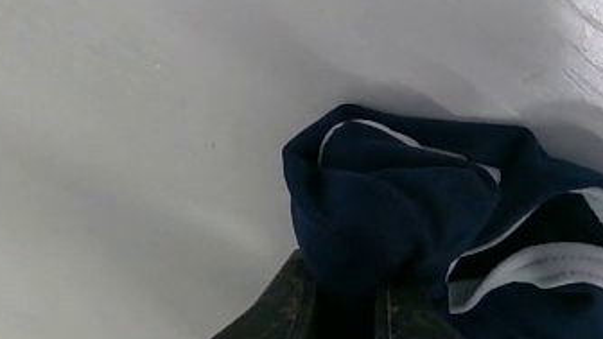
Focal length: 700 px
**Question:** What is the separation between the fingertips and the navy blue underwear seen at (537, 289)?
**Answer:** roughly 40 mm

